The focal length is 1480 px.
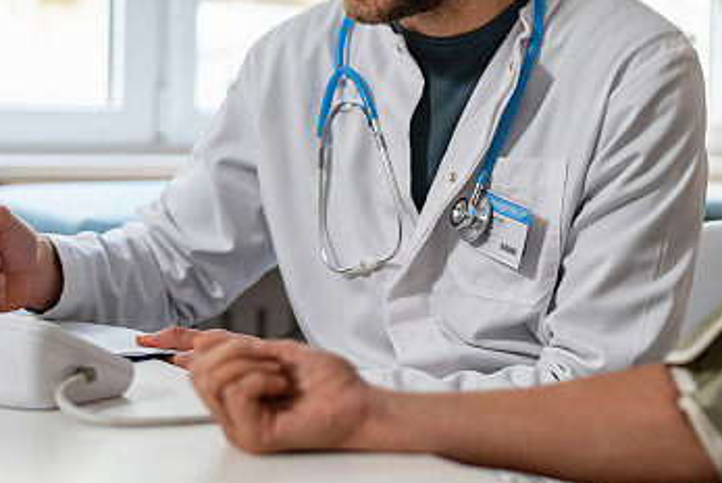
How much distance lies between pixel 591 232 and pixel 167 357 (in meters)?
0.47

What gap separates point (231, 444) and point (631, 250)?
0.63 m

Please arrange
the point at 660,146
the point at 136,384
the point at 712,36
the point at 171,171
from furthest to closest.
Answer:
the point at 712,36 > the point at 171,171 > the point at 660,146 > the point at 136,384

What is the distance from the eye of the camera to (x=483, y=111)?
1703 millimetres

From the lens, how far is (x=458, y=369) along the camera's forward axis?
1671 mm

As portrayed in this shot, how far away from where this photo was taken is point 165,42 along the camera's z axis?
3.49m

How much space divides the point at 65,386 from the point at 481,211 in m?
0.61

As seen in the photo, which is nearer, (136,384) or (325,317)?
(136,384)

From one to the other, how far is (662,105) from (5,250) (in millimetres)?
745

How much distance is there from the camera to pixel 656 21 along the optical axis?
171 cm

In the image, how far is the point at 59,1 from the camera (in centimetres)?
341

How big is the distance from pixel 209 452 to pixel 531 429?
0.23m

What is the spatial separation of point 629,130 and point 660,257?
148 mm

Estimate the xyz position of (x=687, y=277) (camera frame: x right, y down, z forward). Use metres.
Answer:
(0.36, 0.04, 1.60)

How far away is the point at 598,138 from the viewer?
1.64 meters

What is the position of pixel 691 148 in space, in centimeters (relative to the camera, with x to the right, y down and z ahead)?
(37, -10, 164)

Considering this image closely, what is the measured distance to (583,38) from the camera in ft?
5.60

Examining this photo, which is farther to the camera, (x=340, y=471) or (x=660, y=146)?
(x=660, y=146)

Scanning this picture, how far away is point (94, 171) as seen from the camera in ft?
10.5

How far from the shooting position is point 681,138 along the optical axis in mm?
1635

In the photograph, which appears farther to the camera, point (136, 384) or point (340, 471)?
point (136, 384)

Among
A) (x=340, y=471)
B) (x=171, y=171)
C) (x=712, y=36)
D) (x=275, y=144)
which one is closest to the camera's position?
(x=340, y=471)

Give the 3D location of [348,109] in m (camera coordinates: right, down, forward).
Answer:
(-0.02, -0.16, 1.84)
